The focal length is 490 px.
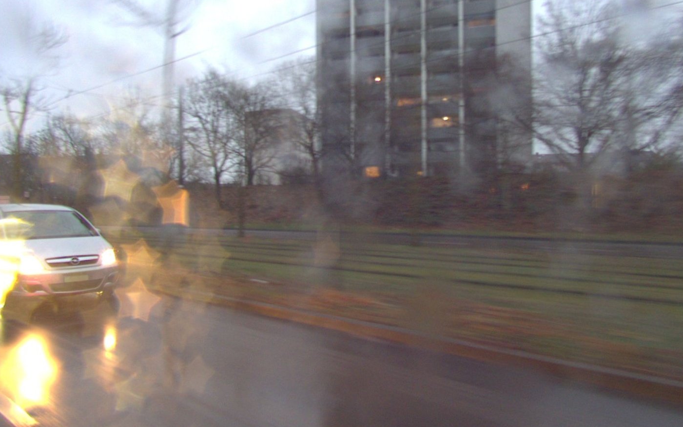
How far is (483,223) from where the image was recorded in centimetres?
2674

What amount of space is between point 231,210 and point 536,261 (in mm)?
32636

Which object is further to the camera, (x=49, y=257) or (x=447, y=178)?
(x=447, y=178)

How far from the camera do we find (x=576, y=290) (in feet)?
25.1

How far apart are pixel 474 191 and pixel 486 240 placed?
7467 mm

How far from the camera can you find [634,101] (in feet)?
95.6

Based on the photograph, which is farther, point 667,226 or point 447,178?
point 447,178

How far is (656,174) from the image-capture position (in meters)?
24.8

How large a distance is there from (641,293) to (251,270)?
289 inches

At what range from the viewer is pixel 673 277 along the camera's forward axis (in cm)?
920

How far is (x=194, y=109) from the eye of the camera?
1769 inches

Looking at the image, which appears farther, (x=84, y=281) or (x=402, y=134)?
(x=402, y=134)

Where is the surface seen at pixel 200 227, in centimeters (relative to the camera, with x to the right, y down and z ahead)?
(-1202, 115, 4150)

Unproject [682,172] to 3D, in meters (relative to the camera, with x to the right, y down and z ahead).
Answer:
(17.12, -2.02, 24.29)

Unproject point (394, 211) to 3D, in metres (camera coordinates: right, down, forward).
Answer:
(3.52, -0.11, 32.09)

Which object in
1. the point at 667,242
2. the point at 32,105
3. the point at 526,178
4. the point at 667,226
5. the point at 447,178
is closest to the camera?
the point at 32,105

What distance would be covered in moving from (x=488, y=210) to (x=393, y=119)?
1074cm

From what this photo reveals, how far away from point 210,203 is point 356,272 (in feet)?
126

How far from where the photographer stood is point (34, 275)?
797 cm

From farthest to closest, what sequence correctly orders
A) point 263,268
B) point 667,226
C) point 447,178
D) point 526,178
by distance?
1. point 447,178
2. point 526,178
3. point 667,226
4. point 263,268

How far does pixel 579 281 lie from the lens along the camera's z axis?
29.0 feet

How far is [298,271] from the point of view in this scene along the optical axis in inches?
420

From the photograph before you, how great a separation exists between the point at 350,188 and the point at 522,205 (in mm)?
15137
